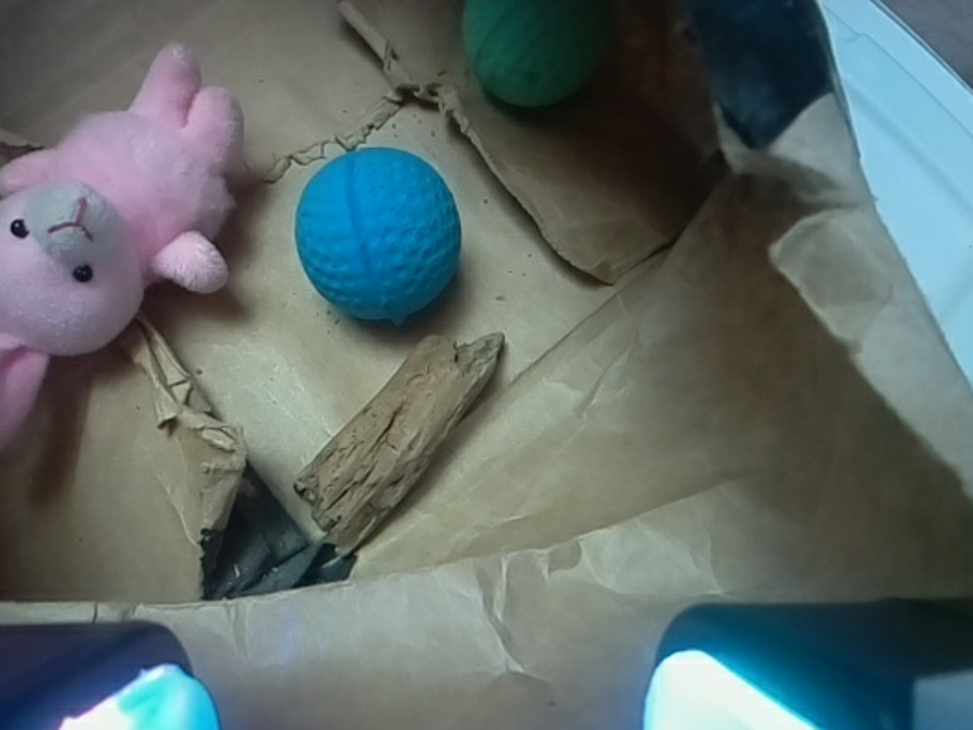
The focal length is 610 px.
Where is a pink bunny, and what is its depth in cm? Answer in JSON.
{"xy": [109, 212], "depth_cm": 12.8}
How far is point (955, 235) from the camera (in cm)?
16.8
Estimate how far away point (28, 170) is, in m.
0.13
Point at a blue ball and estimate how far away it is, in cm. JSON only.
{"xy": [378, 235], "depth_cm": 13.5}
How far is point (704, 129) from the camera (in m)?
0.17
